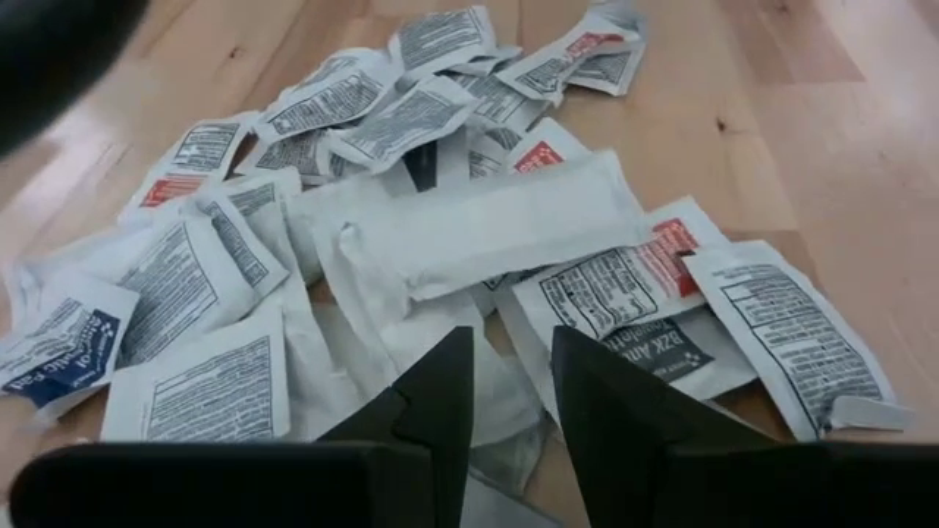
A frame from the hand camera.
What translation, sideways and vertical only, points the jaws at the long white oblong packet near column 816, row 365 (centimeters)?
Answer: right: 7.2 / down: 0.5
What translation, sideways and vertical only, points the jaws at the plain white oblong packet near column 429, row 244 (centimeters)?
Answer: left: 2.3 / up: 1.6
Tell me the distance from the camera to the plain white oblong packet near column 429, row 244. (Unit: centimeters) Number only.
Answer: 13.5
